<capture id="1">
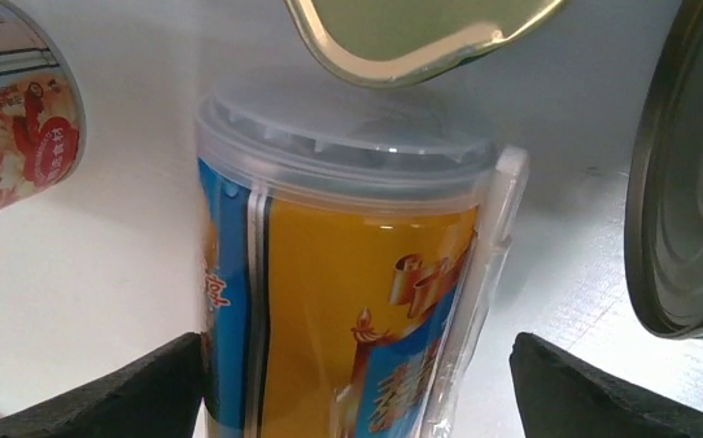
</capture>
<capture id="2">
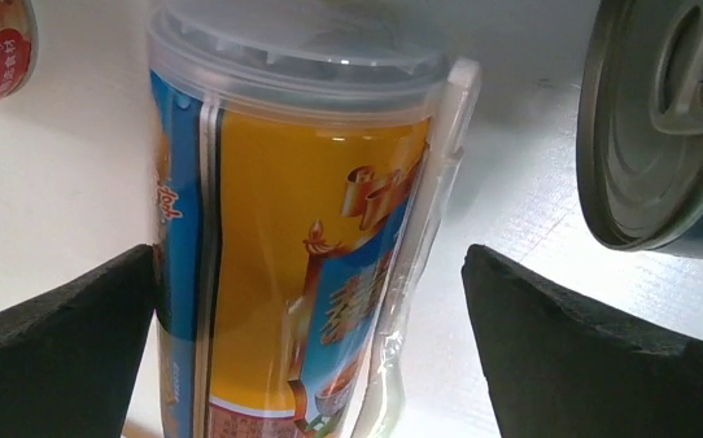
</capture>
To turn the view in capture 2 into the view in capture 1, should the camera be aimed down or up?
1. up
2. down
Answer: 1
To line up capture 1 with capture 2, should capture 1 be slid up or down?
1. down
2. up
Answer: 2
